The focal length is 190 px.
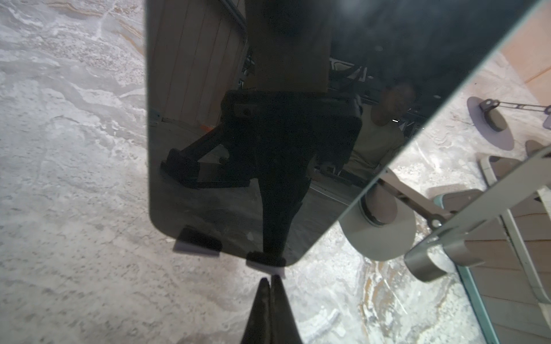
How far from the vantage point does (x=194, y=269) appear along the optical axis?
0.115 m

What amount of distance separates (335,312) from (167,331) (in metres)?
0.103

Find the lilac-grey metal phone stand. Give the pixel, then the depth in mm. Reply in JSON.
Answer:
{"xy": [387, 240], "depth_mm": 160}

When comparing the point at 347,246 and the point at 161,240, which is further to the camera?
the point at 347,246

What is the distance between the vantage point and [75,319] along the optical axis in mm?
94

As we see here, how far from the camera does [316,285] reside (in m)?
0.132

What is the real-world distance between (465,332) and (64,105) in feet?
1.088

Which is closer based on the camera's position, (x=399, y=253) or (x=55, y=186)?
(x=55, y=186)

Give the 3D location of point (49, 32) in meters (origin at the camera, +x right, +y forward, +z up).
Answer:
(-0.160, 0.140, 0.098)

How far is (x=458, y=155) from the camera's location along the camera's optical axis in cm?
23.0

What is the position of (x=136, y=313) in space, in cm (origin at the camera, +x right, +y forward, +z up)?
(-7.0, 10.1, -6.7)

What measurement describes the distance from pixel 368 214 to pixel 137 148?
179 mm

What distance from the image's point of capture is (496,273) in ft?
0.563

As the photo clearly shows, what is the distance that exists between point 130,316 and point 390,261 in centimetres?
17.8

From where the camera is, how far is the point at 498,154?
0.258 meters

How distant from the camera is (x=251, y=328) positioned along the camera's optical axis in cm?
6.4

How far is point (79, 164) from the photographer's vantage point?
0.117 meters

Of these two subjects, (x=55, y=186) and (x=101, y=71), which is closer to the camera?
(x=55, y=186)
